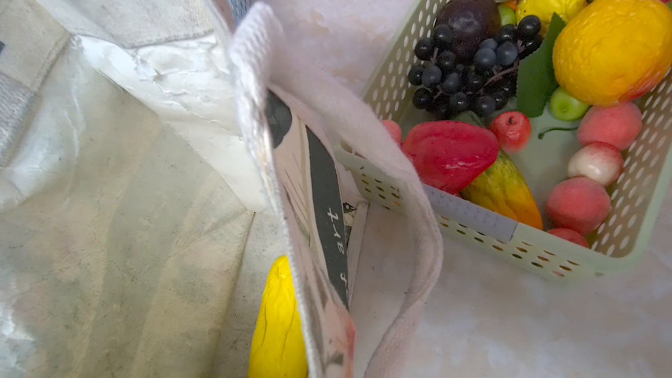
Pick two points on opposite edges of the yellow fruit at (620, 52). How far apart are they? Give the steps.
Actual size ≈ 7.1 cm
Edge pixels: (580, 12), (653, 85)
Apparent size = √((653 - 580)² + (85 - 12)²) = 103 px
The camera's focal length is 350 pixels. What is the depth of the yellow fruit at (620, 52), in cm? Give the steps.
Depth = focal length · actual size / apparent size = 350 · 7.1 / 103 = 24.1 cm
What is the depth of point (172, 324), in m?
0.28
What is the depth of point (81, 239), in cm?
21.7
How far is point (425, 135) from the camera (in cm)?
26.6
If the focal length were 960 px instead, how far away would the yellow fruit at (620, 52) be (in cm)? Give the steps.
Depth = focal length · actual size / apparent size = 960 · 7.1 / 103 = 66.2 cm
